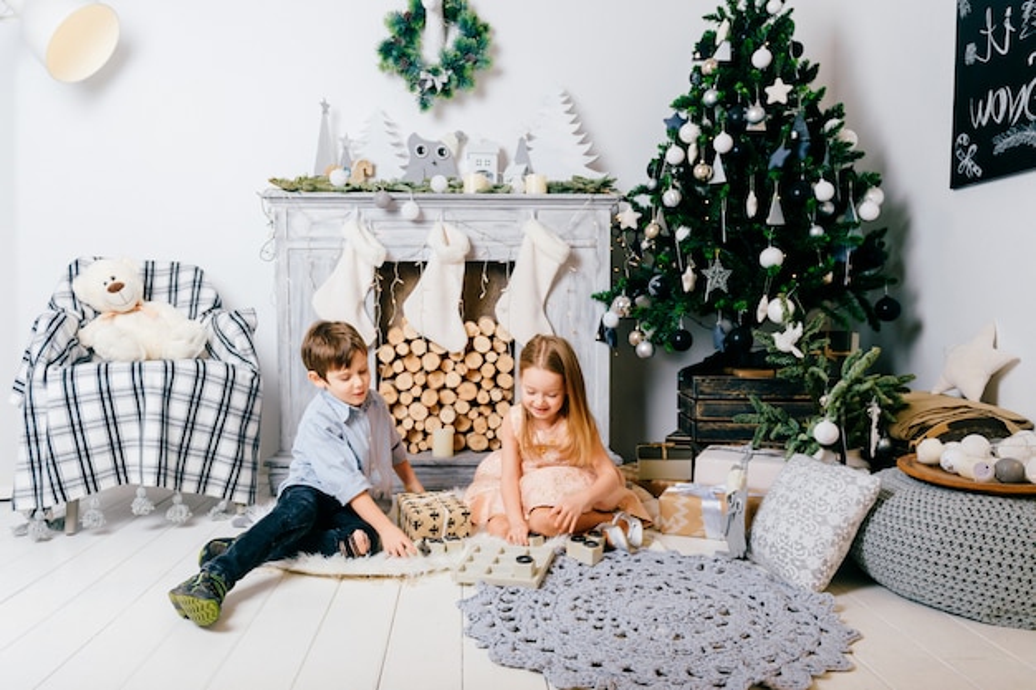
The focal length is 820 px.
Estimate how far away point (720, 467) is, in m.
2.783
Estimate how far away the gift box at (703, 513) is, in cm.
264.3
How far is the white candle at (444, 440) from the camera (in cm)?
325.2
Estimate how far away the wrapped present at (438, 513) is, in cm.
249.6
